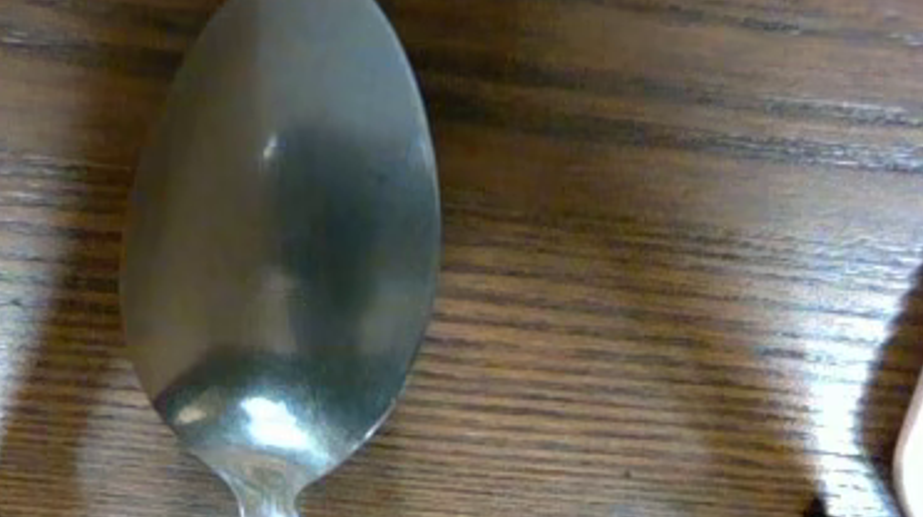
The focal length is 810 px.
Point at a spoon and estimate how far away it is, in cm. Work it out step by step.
Position in the image: (282, 239)
Endpoints: (126, 319), (412, 359)
Apparent size = sqrt((412 - 126)^2 + (359 - 319)^2) = 289 px
True size: about 2.6 cm
Depth = focal length * true size / apparent size = 810 * 2.6 / 289 = 7.3 cm
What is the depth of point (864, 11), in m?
0.07
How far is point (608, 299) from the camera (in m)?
0.08
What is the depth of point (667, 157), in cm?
7.6
